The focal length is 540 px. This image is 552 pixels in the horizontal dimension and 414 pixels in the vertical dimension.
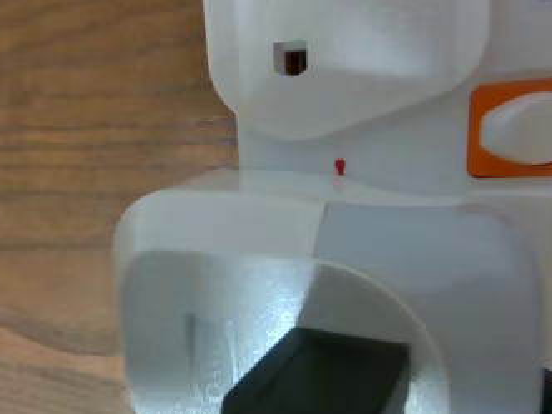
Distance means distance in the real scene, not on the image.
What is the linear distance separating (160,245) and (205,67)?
0.068m

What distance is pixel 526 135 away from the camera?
0.093m

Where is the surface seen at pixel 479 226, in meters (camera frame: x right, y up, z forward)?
(0.027, -0.003, 0.076)

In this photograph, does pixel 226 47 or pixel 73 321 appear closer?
pixel 226 47

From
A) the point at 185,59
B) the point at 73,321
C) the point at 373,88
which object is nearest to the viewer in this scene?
the point at 373,88

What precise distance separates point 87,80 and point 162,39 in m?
0.027

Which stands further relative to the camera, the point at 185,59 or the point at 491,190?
the point at 185,59

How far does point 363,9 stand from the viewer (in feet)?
0.300

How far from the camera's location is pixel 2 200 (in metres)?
0.172

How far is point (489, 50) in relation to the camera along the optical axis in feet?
0.294

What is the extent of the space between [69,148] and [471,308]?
12.6 centimetres

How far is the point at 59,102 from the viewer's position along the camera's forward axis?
154 mm

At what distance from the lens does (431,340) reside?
0.231 feet

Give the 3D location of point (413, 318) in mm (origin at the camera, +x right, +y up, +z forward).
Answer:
(17, -14, 71)

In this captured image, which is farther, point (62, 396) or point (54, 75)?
point (62, 396)

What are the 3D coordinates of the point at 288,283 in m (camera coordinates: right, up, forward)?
(0.001, -0.011, 0.075)

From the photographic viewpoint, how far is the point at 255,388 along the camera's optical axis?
0.197 feet

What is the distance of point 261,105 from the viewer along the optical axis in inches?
4.02

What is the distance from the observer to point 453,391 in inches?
2.82

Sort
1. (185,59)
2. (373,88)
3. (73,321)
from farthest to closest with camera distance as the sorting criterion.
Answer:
(73,321) → (185,59) → (373,88)

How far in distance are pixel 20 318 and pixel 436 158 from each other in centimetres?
15.5
